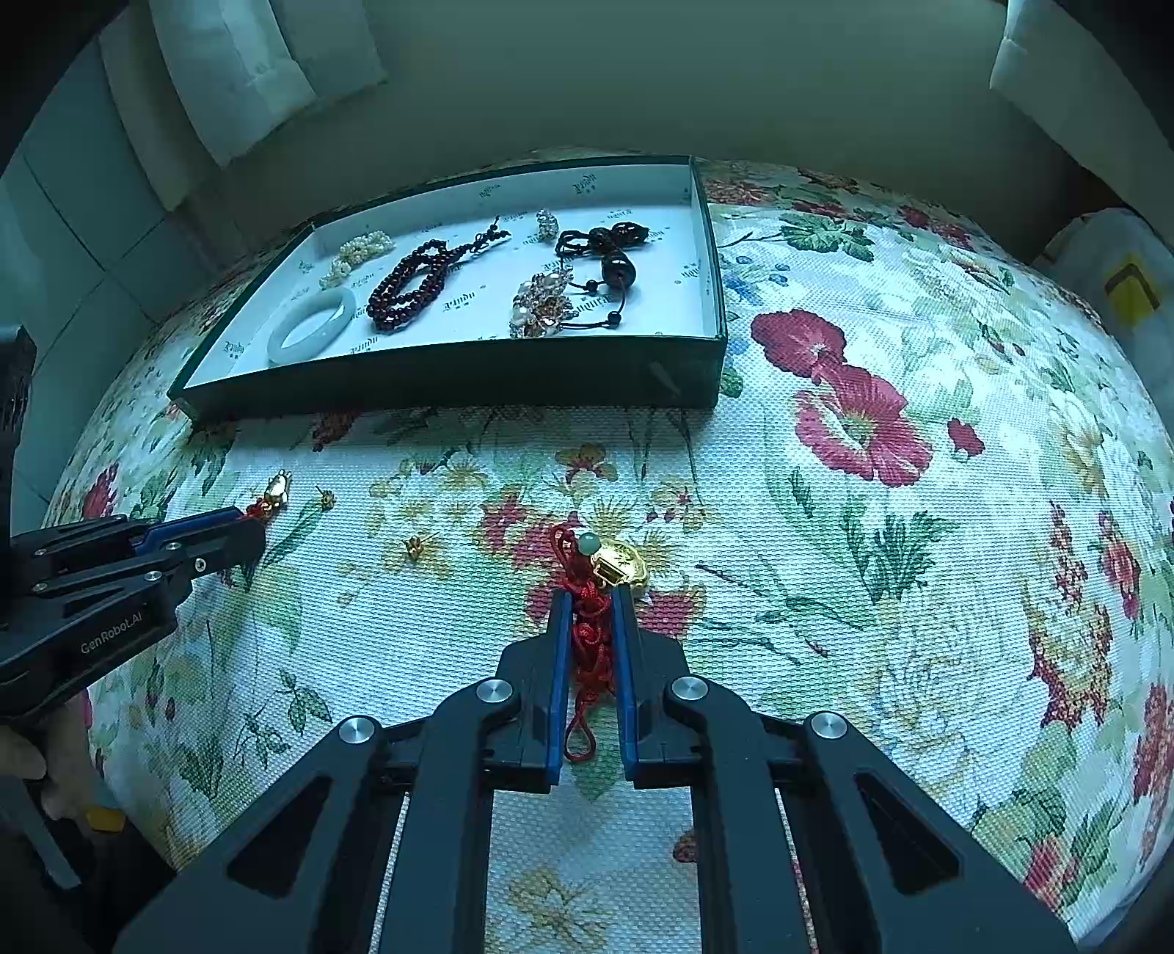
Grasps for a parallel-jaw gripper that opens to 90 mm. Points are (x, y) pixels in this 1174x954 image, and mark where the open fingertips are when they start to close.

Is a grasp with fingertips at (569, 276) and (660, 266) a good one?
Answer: Yes

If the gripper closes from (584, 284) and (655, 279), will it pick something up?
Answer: Yes

